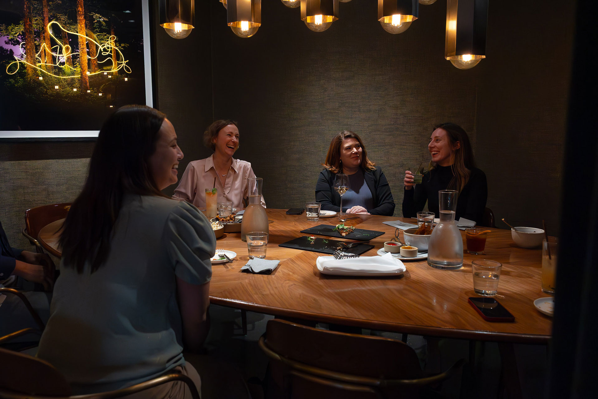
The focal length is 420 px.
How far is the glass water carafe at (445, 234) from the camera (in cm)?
171.0
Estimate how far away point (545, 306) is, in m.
1.288
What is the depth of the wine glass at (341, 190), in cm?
282.6
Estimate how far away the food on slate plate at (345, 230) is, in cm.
229.3
